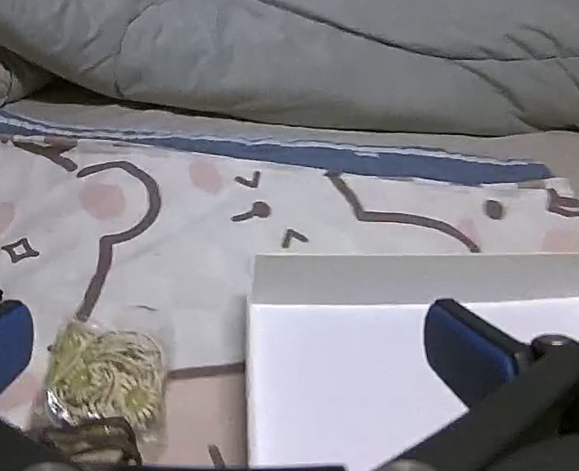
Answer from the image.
Q1. Depth check: is the surface at (40, 167) in front of the surface at (333, 437) from the camera's point of view? Yes or no?
A1. no

Q2. Give me the range from the camera to the surface at (263, 161). Measure in centimeters. Answer in a sentence.
A2. The range from the camera to the surface at (263, 161) is 61.6cm.

Q3. distance between the surface at (263, 161) and the surface at (333, 437)? Measure in centimeters. Answer in a sentence.
A3. In the real scene, the surface at (263, 161) and the surface at (333, 437) are separated by 31.6cm, point to point.

